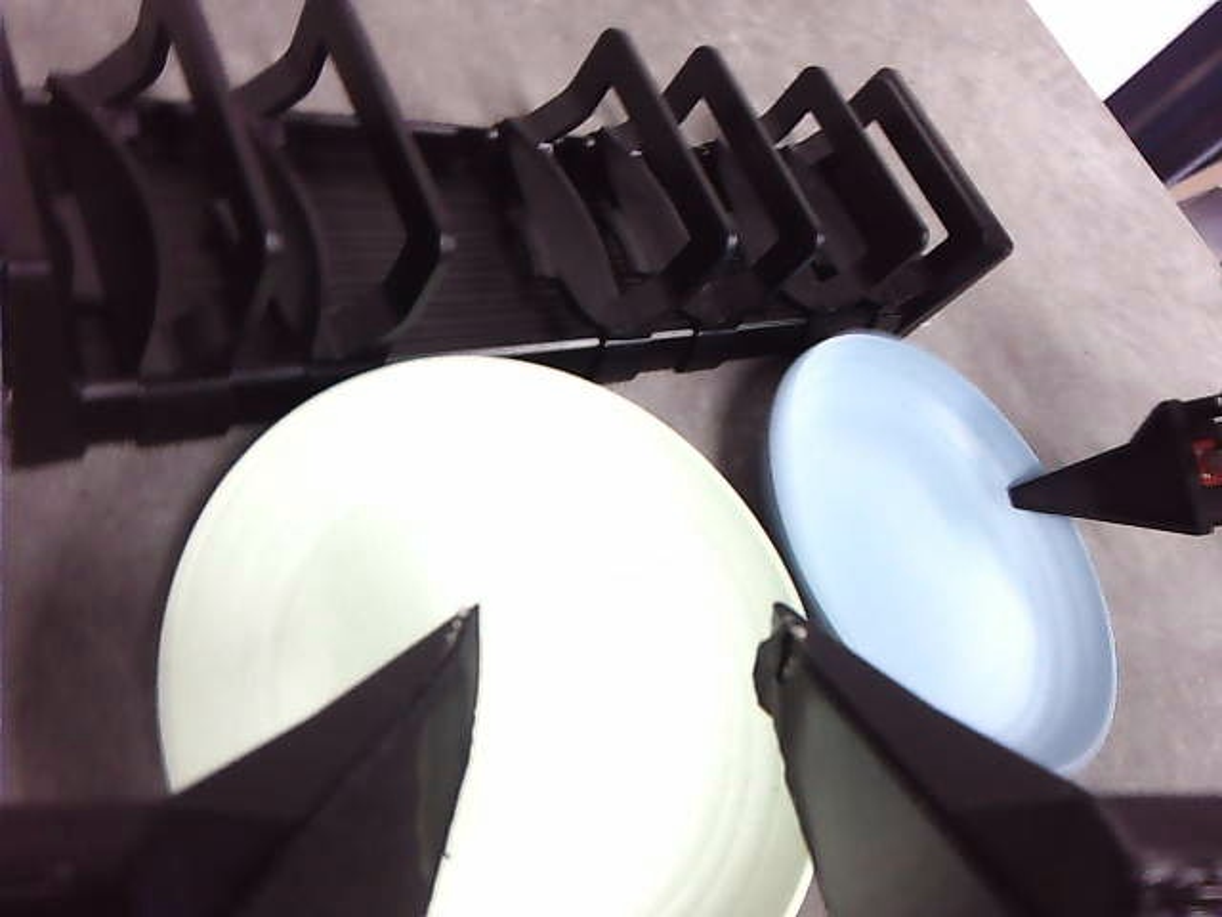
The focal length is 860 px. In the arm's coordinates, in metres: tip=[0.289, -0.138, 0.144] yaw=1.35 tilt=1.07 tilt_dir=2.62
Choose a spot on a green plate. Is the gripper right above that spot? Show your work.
Green plate: at (480, 554)
Where the gripper would land: (390, 828)
Gap right in the picture ≈ 0.015 m
Gap up in the picture ≈ 0.083 m
Picture right, in the arm's axes = (cos(yaw), sin(yaw)) = (cos(1.35), sin(1.35)) = (0.219, 0.976)
Picture up, in the arm's axes = (-sin(yaw), cos(yaw)) = (-0.976, 0.219)
Move = gap right × picture right + gap up × picture up = 0.015 × (0.219, 0.976) + 0.083 × (-0.976, 0.219) = (-0.078, 0.033) m
New position = tip + move = (0.289, -0.138) + (-0.078, 0.033) = (0.211, -0.105) m
Distance to move = √((-0.078)² + 0.033²) = 0.085 m
Lined up (within 0.02 m)? 0.085 ≥ 0.02, so no
